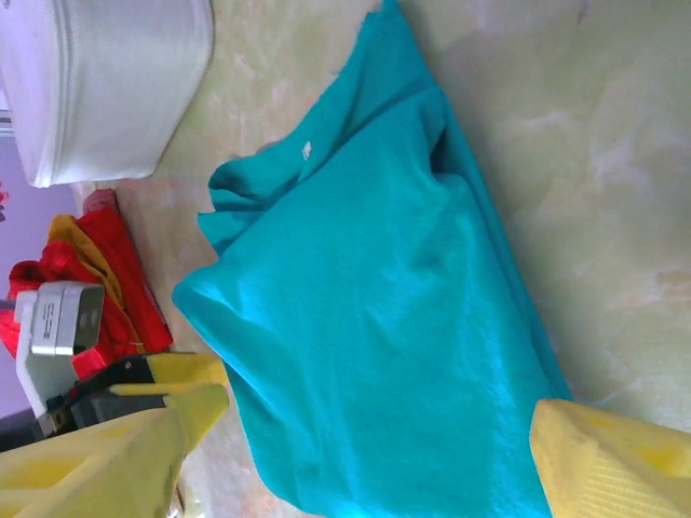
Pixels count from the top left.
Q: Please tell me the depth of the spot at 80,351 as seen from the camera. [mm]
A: 256 millimetres
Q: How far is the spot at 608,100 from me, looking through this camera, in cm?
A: 12 centimetres
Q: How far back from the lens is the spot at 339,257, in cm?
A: 19 centimetres
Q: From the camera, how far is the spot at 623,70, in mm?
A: 119 millimetres
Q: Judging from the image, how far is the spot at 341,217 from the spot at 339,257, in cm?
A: 2 centimetres
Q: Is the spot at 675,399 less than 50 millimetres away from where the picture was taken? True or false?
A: False
